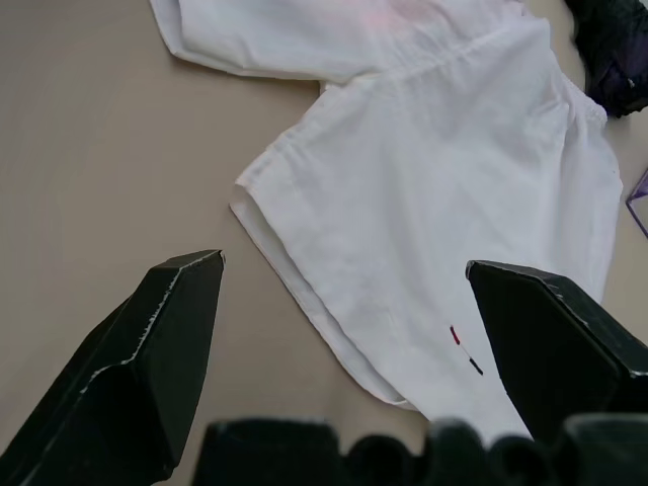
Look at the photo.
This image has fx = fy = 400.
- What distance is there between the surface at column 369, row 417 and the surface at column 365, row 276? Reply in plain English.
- My estimate is 7.4 centimetres.
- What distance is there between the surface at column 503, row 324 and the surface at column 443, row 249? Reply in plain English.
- My estimate is 18.3 centimetres.
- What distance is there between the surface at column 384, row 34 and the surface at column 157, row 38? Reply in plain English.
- My estimate is 15.1 centimetres.
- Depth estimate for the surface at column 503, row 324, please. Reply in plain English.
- It's about 8.4 centimetres away.
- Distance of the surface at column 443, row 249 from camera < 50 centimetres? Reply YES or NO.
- YES
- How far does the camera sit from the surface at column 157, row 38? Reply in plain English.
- The depth is 20.7 centimetres.
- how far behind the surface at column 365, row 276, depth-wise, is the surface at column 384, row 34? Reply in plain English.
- Just about 5.1 centimetres.
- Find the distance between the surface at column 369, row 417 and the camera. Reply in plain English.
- About 20.8 centimetres from the camera.
